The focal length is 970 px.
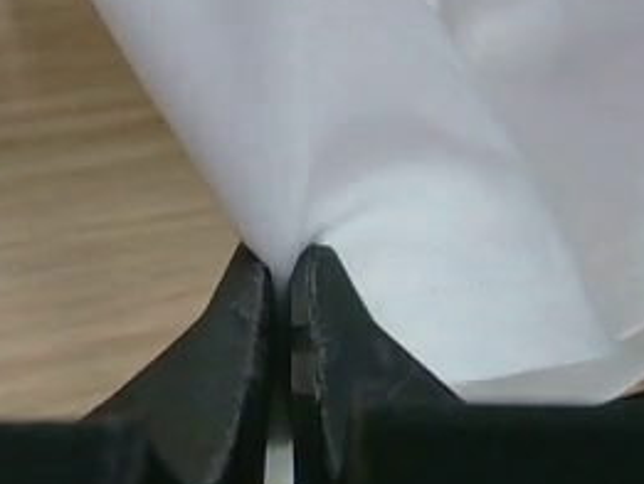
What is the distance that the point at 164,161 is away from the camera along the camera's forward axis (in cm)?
27.5

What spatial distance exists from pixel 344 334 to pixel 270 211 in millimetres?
37

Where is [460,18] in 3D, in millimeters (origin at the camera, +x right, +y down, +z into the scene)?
(38, -62, 263)

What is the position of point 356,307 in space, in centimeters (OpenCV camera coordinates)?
(0.4, 0.8, 11.9)

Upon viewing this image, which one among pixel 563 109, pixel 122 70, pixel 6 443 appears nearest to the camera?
pixel 6 443

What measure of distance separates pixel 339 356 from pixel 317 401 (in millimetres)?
13

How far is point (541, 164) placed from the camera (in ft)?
0.77

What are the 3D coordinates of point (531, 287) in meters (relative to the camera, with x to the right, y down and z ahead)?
(0.038, 0.008, 0.176)

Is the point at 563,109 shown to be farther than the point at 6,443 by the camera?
Yes

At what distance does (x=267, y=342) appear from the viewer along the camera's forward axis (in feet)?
0.37

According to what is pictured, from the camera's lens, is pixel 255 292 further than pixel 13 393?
No

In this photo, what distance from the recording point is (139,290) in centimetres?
28.2

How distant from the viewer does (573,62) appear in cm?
25.1

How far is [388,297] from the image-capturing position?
0.522ft

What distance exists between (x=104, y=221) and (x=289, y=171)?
0.458 feet

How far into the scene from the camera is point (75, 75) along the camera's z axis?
25.8cm

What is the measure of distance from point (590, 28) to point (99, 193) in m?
0.14

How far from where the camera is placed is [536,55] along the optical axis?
25.6 cm

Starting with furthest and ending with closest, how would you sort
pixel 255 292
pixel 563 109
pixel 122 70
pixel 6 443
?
pixel 122 70 > pixel 563 109 > pixel 255 292 > pixel 6 443

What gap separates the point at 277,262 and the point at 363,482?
3.97 inches

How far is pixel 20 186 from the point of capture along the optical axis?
260 mm

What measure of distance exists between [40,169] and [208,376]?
0.593 feet

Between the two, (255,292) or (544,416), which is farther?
(255,292)
